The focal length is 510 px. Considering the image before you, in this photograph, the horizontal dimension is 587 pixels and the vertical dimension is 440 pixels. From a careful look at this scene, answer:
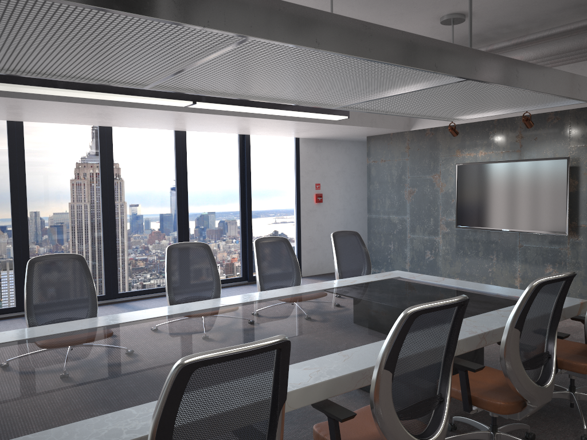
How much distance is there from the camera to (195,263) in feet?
14.4

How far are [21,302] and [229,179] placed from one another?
140 inches

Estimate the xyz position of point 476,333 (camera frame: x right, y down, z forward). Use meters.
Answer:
(1.07, 0.67, 2.98)

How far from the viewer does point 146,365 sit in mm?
2537

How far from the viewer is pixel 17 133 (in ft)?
21.8

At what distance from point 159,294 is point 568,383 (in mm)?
5668

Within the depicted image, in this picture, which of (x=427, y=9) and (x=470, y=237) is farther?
(x=470, y=237)

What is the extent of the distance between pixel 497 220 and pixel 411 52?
15.3 ft

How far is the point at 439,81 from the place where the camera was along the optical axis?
11.0ft

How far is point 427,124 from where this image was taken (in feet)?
26.1

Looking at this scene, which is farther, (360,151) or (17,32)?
(360,151)

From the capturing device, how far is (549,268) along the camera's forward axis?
6518 mm

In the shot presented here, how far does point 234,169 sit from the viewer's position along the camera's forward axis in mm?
8596

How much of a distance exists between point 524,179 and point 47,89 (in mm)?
5601

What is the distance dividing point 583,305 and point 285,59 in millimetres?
2826

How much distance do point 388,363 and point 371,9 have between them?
12.9 ft

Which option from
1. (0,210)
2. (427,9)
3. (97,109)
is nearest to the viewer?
(427,9)

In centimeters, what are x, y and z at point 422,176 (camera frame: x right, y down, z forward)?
(206, -70, 809)

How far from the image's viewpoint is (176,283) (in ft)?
14.0

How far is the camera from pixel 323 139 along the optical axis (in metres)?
9.58

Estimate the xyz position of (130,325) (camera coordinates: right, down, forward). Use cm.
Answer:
(-106, 69, 331)

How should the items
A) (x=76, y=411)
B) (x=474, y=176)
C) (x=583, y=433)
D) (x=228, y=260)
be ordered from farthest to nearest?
1. (x=228, y=260)
2. (x=474, y=176)
3. (x=583, y=433)
4. (x=76, y=411)
